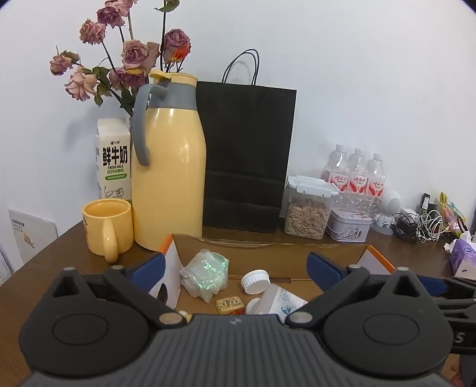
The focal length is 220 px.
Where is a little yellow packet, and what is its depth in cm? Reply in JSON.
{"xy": [231, 304], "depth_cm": 26.3}
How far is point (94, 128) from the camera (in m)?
0.56
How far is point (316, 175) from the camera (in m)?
0.59
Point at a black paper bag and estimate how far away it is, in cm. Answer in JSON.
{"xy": [247, 155], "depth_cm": 47.1}
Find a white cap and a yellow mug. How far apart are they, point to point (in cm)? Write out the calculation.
White cap: at (256, 278), depth ≈ 28.5 cm
Yellow mug: at (107, 229), depth ≈ 29.7 cm
Gap across the image ≈ 23.2 cm
Depth gap = 29.7 − 28.5 = 1.2 cm
Straight-line distance = √(gap across the image² + depth gap²) = √(23.2² + 1.2²) = 23.2 cm
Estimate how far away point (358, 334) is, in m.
0.05
